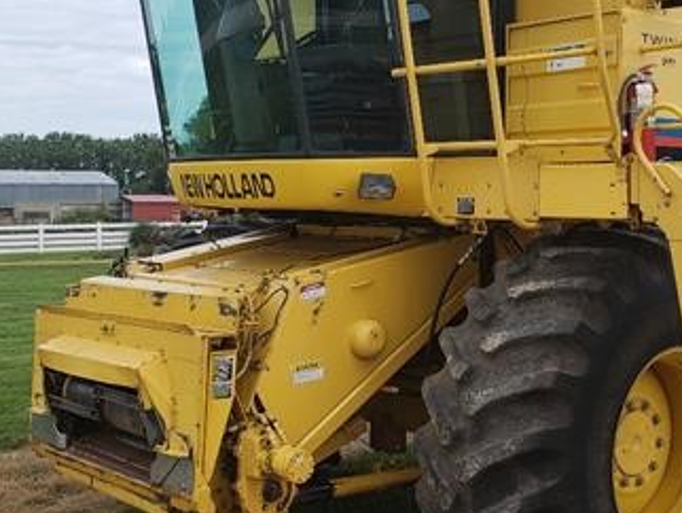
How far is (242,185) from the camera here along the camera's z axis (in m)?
5.11

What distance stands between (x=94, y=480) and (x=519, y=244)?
77.4 inches

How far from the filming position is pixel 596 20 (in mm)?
3991

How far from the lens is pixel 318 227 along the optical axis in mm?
5656

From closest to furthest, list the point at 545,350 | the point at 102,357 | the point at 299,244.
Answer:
1. the point at 545,350
2. the point at 102,357
3. the point at 299,244

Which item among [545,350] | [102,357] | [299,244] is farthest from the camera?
[299,244]

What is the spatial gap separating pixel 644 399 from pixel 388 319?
106 cm

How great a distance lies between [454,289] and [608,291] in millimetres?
970

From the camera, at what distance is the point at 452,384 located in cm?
390

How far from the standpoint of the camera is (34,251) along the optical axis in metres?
32.6

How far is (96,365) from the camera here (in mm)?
4620

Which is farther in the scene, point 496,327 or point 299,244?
point 299,244

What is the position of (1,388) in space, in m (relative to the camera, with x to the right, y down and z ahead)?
(-2.86, 1.11, 10.21)

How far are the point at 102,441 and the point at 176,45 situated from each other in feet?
6.13

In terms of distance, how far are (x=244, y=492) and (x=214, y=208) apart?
1729 millimetres

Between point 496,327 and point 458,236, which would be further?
point 458,236

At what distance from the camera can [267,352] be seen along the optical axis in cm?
425

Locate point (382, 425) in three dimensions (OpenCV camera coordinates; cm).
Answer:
(20, 78, 537)

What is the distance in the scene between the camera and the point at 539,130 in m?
4.86

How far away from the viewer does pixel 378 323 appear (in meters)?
4.58

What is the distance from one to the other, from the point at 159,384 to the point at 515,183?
152 centimetres

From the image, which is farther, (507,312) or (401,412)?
(401,412)

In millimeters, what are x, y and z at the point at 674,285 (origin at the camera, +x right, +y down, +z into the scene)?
(1271, 114, 4243)
